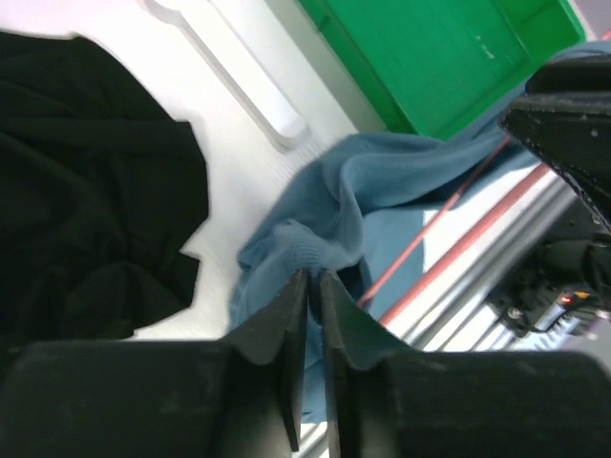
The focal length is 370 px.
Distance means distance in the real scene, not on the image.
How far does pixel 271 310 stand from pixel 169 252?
0.27m

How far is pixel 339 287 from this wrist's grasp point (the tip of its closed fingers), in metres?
0.03

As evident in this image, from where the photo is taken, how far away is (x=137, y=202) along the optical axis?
0.34 m

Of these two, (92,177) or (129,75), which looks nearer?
(92,177)

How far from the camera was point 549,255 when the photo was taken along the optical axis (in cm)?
43.2

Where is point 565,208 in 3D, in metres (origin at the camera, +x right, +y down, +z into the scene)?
(0.322, -0.027, 0.465)

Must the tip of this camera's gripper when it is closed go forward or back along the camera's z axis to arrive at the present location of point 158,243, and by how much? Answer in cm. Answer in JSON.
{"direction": "forward", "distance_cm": 18.9}

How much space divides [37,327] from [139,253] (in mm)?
92

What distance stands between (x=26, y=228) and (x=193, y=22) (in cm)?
23.3

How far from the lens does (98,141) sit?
0.32 metres

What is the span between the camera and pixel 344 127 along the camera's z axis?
40.0 cm

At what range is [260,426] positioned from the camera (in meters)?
0.06

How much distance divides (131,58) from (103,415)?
0.39m

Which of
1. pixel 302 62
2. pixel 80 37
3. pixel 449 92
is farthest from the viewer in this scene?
pixel 449 92

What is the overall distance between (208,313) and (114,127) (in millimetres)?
188

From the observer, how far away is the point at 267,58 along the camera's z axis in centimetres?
38.0

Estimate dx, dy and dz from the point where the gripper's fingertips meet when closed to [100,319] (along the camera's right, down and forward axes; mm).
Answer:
(-172, 54, 153)

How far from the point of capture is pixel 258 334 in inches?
3.24

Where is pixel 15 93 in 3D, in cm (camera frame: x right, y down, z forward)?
(-24.6, -11.4, 30.8)

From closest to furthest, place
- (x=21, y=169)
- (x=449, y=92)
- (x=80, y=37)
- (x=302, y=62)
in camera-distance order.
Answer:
1. (x=21, y=169)
2. (x=80, y=37)
3. (x=302, y=62)
4. (x=449, y=92)

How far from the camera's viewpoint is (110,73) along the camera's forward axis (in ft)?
1.11

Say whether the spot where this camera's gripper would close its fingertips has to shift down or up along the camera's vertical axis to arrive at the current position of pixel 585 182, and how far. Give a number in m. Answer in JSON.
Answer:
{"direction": "up", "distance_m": 0.033}

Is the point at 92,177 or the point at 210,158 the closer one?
the point at 92,177

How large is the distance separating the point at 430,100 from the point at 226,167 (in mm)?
243

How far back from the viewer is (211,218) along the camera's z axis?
363mm

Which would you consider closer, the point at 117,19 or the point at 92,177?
the point at 92,177

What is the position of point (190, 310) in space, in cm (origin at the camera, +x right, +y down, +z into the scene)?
(-11.5, 7.8, 35.6)
